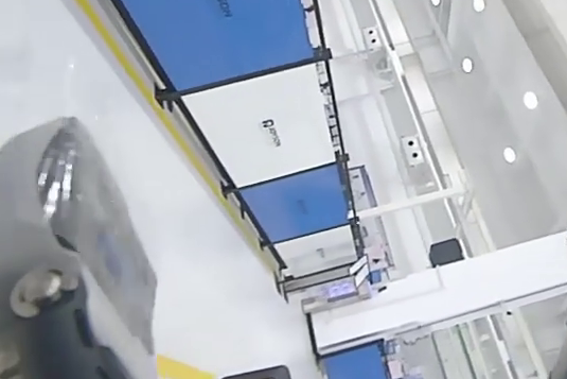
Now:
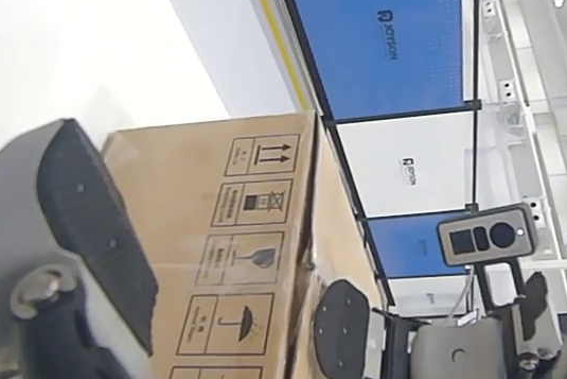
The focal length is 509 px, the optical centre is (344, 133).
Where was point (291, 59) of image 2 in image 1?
[114, 31]
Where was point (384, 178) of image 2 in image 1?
[246, 144]
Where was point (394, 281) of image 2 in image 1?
[281, 245]
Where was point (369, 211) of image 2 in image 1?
[238, 181]
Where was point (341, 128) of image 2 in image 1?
[188, 99]
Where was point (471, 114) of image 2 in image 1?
[323, 63]
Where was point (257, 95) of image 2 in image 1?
[69, 76]
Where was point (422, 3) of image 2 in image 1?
out of view
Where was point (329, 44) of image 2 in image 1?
[153, 8]
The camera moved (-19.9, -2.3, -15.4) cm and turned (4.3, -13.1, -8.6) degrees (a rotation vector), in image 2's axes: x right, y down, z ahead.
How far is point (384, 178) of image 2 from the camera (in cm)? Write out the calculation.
In image 1: (246, 144)
Lens distortion: small
Without the rotation = (246, 144) rotated by (-4.3, 13.1, 8.6) degrees = (360, 176)
Shift in x = 360 - 384 = -24 px
Pixels from centre = 360 - 344 = 16 px
Depth = (focal length × move right - pixels from centre × move ahead) / shift = (509 × (-19.9) - 16 × (-15.4)) / (-24) = (-10129.1 - (-246.4)) / (-24) = -9882.7 / (-24) = 411.8 cm
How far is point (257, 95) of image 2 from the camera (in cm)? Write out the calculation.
In image 1: (69, 76)
Lens distortion: too large to triangulate
Depth ≈ 254.1 cm
